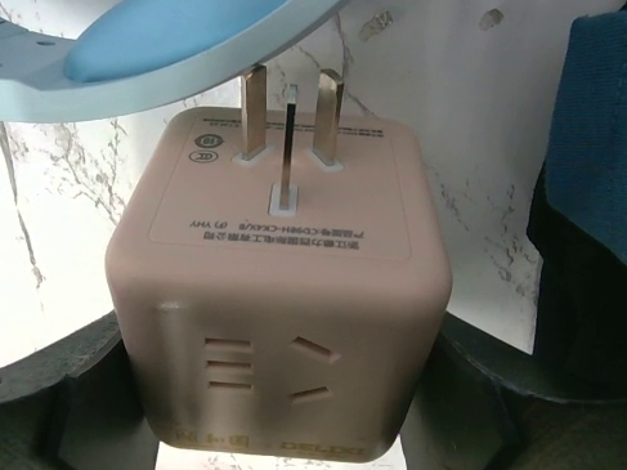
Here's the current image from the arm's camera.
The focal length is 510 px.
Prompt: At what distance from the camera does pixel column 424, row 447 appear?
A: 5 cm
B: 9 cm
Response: B

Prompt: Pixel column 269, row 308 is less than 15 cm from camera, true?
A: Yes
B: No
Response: A

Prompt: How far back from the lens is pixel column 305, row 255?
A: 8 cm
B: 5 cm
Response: A

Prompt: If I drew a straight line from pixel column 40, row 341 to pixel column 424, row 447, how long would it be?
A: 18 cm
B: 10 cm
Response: A

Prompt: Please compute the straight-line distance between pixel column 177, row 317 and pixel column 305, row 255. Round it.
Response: 2 cm

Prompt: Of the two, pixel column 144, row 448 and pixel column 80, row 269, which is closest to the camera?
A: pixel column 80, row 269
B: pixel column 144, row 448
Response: B

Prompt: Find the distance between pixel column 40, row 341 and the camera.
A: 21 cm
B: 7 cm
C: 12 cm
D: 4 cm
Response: A

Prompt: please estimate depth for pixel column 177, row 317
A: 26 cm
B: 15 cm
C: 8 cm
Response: C

